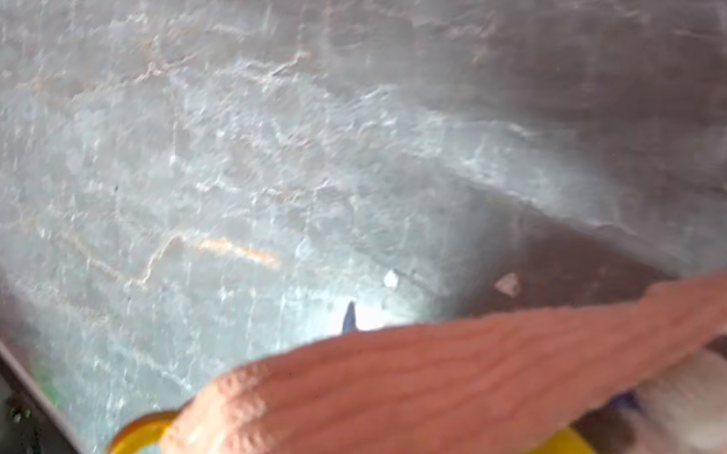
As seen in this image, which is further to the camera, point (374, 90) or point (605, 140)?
point (374, 90)

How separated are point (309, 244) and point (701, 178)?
0.152m

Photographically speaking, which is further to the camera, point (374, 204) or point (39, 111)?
point (39, 111)

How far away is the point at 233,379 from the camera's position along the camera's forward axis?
0.077 m

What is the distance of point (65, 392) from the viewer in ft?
1.313

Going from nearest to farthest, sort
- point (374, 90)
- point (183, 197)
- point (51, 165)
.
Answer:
point (374, 90) → point (183, 197) → point (51, 165)

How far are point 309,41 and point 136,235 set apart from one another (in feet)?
0.529

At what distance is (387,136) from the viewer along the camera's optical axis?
0.867 ft

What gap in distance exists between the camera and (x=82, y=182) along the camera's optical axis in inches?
14.57

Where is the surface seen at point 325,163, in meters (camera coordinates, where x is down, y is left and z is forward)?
(-0.029, 0.020, 0.280)

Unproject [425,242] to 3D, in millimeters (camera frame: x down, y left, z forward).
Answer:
(5, -23, 262)

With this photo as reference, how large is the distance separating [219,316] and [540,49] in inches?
7.86

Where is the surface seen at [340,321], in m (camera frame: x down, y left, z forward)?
(0.040, 0.013, 0.285)

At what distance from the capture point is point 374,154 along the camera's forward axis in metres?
0.268

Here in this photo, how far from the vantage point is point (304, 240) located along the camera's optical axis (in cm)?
29.0

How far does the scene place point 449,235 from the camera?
0.257 m

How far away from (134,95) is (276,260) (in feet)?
0.446

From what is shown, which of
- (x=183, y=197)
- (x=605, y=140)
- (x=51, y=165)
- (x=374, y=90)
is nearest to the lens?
(x=605, y=140)

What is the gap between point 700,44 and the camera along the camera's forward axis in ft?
0.696

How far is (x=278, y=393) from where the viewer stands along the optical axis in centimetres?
7.6

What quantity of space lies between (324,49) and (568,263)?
131 mm

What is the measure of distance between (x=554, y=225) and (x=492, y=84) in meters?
0.054

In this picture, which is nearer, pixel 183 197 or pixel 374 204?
pixel 374 204
